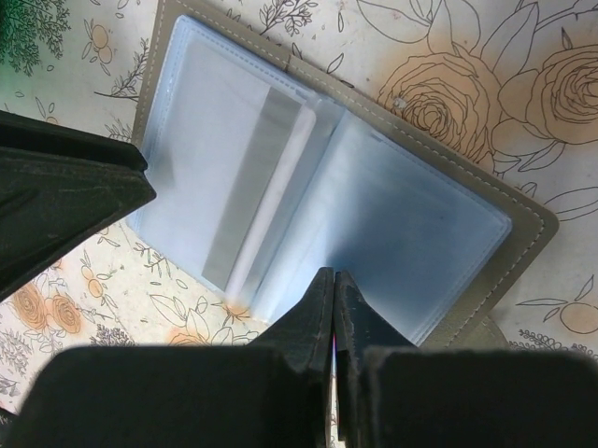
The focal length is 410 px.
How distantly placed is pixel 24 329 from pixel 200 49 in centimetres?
25.5

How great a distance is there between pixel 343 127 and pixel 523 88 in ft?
0.186

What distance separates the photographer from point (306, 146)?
143 millimetres

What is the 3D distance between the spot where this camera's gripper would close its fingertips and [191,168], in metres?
0.074

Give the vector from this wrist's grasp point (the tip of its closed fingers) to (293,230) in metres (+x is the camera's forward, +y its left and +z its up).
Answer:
(0.009, 0.015, 0.018)

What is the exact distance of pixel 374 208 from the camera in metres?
0.138

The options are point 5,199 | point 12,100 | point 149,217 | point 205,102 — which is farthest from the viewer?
point 12,100

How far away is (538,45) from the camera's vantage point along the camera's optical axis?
0.105 meters

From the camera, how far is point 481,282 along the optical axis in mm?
127

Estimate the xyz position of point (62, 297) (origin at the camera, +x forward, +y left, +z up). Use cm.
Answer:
(26.4, 14.6, -4.6)

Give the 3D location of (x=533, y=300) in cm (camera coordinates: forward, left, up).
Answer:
(12.3, -7.5, -2.4)

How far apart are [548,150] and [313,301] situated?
0.080 meters

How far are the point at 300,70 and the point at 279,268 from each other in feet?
0.248

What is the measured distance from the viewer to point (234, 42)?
0.501 ft

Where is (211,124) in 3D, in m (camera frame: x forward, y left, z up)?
(0.159, 0.033, 0.038)

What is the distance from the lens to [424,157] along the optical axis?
0.418 ft

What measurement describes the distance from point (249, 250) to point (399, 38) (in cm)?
9.5

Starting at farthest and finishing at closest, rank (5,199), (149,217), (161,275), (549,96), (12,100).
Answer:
(12,100) > (161,275) > (149,217) > (5,199) > (549,96)

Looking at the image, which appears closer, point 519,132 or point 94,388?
point 94,388

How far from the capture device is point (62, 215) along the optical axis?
145mm

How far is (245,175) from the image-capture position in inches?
6.17

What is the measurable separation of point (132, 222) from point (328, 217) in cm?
9.7

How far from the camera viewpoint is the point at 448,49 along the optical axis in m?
0.117

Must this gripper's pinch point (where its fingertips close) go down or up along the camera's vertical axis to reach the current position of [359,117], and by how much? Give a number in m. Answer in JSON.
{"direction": "up", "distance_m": 0.056}

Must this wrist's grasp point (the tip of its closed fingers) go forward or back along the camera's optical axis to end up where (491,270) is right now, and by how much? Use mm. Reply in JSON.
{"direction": "back", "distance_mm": 23}

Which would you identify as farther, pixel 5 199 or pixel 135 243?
pixel 135 243
